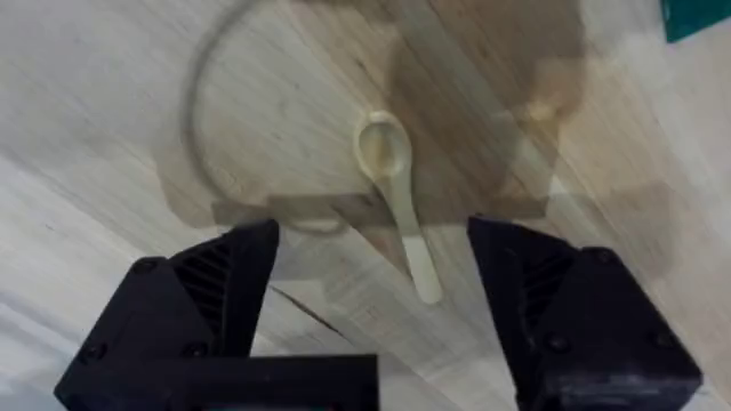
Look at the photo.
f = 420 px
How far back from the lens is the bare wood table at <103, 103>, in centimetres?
~17.9cm
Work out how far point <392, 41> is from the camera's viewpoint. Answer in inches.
~6.6in
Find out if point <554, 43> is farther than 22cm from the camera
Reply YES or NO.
NO
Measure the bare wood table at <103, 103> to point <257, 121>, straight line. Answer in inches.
~2.6in
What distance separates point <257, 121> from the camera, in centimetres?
~18.3cm
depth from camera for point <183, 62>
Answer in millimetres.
~171mm
